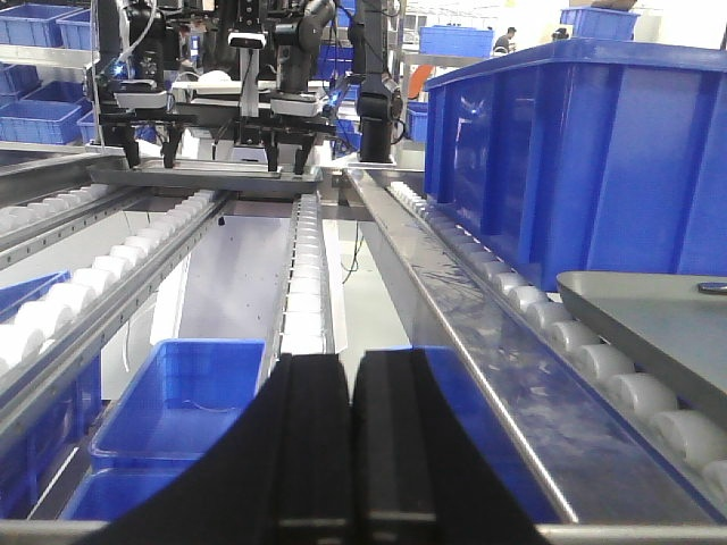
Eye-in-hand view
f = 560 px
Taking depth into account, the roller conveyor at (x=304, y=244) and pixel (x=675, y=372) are 34cm apart.
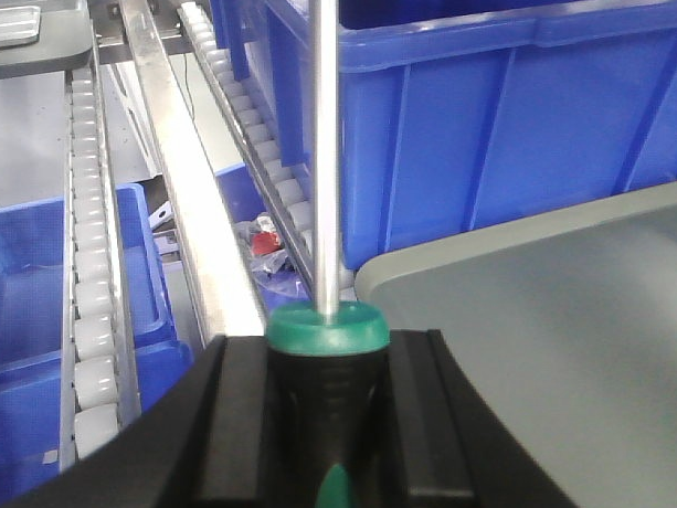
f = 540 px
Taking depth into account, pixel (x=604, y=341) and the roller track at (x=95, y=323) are 32cm apart.
